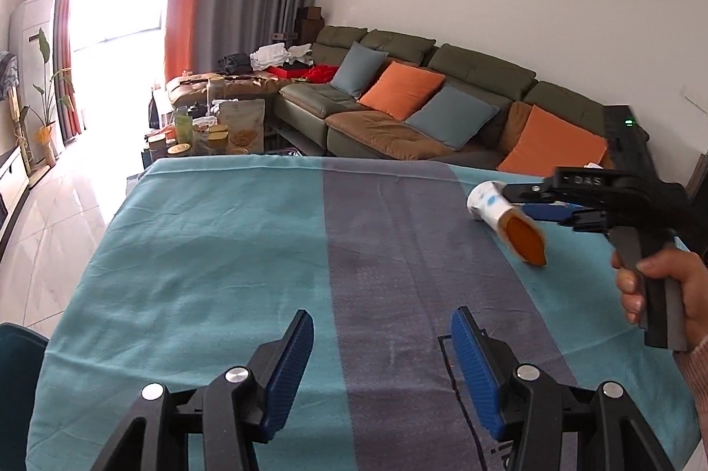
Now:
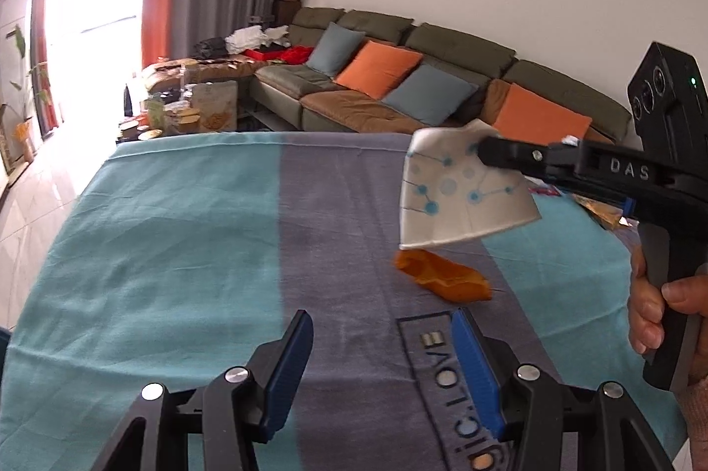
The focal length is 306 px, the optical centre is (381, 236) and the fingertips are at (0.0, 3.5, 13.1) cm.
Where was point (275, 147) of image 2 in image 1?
[318, 172]
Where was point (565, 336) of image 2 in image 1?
[587, 353]
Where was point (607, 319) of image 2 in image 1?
[626, 336]
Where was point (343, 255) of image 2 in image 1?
[389, 278]
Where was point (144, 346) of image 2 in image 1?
[202, 359]
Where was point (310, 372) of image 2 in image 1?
[363, 383]
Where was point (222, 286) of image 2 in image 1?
[278, 304]
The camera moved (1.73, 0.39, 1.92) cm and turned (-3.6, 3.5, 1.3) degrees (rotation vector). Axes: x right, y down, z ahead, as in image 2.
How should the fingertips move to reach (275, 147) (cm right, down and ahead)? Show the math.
Same point in image 1: (318, 172)
Lens distortion: too large to triangulate
Depth by eye ~ 27.1 cm
Right of the camera ~ -10.1 cm
Down from the camera ~ -8.5 cm
Offset = (right, down, depth) - fingertips = (-10.1, -8.5, 27.1) - (0.0, 3.5, 13.1) = (-10.1, -12.0, 14.0) cm
Between the fingers? no
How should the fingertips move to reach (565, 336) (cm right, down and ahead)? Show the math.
Same point in image 1: (587, 353)
Lens distortion: too large to triangulate
Depth by eye ~ 17.9 cm
Right of the camera ~ 13.0 cm
Down from the camera ~ 7.1 cm
Offset = (right, down, depth) - fingertips = (13.0, 7.1, 17.9) - (0.0, 3.5, 13.1) = (13.0, 3.6, 4.8) cm
Between the fingers? no
